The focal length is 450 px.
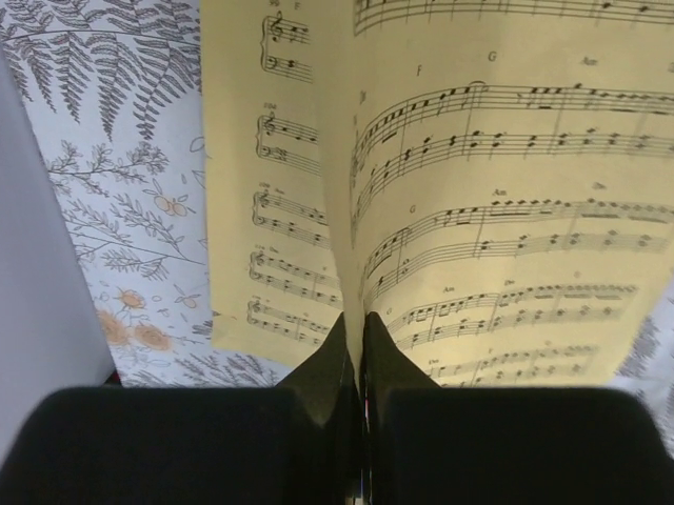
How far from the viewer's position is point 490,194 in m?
0.185

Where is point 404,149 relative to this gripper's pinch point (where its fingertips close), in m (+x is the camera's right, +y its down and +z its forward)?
(0.018, -0.061, 0.029)

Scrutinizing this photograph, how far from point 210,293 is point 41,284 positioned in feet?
0.480

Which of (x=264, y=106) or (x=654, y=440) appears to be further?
(x=264, y=106)

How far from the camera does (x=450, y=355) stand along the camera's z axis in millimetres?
241

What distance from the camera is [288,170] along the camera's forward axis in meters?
0.218

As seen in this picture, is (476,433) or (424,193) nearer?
(476,433)

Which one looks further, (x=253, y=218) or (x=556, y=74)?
(x=253, y=218)

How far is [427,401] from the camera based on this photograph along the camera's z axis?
3.3 centimetres

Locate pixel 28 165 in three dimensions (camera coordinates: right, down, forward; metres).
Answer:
(-0.180, -0.051, 0.278)

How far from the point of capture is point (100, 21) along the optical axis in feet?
0.659

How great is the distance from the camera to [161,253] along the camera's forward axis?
0.927ft

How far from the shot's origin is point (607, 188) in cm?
17.3

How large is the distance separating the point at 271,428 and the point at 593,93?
17.0cm

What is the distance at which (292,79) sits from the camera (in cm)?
18.9

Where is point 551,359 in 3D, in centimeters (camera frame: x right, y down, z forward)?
(11.5, 5.7, 23.4)

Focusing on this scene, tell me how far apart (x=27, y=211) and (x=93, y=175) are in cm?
8.1

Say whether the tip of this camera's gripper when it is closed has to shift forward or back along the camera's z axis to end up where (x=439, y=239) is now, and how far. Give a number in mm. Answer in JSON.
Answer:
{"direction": "forward", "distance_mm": 51}

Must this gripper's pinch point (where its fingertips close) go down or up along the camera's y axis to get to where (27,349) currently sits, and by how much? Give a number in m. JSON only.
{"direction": "down", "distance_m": 0.054}

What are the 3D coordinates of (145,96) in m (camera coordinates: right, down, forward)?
(-0.088, -0.073, 0.217)

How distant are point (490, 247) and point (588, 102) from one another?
0.071 m

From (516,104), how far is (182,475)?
0.168 metres

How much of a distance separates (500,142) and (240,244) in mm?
150

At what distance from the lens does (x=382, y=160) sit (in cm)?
17.9

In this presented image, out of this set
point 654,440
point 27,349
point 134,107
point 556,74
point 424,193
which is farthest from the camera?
point 27,349

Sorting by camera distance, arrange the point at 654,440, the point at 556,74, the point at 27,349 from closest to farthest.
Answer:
the point at 654,440, the point at 556,74, the point at 27,349

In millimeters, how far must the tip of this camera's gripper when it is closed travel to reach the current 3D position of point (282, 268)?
118
